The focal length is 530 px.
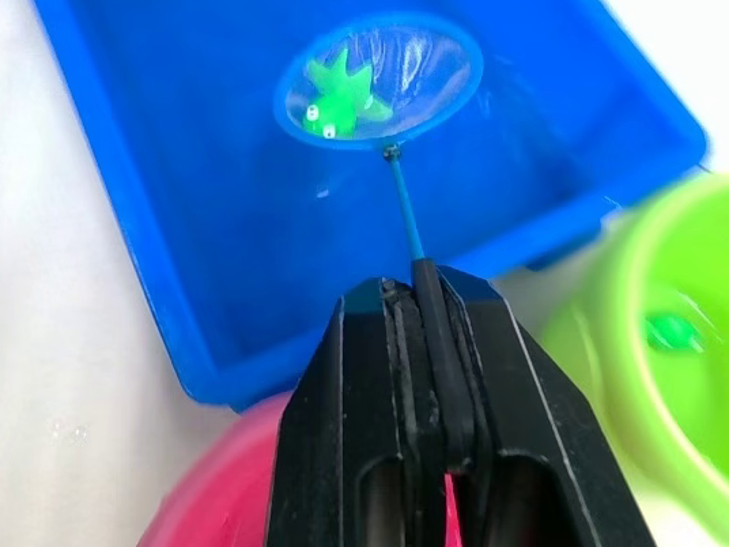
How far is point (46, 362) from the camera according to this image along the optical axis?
0.721 ft

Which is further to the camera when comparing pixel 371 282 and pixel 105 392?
pixel 105 392

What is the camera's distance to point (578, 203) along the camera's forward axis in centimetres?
18.2

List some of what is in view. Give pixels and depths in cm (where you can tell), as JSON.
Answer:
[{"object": "green fish", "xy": [335, 97], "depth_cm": 19.1}, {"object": "small net", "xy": [380, 79]}]

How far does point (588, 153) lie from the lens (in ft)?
0.745

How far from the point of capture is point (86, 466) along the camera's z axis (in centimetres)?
20.7

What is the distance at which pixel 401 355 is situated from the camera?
0.225 ft

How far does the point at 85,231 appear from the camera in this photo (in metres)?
0.239

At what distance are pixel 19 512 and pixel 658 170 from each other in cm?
26.7

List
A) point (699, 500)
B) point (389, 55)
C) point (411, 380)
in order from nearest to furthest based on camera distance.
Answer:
point (411, 380) → point (699, 500) → point (389, 55)

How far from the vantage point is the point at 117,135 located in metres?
0.194

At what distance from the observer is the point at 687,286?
0.208 m

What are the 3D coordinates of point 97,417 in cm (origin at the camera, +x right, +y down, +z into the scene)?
(-10.7, 5.7, 21.4)

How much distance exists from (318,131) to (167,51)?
129 mm

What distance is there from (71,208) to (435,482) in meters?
0.236

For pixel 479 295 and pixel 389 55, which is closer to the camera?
pixel 479 295

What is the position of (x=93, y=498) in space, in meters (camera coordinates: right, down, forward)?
(-0.103, 0.086, 0.203)

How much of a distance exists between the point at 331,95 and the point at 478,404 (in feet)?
0.505
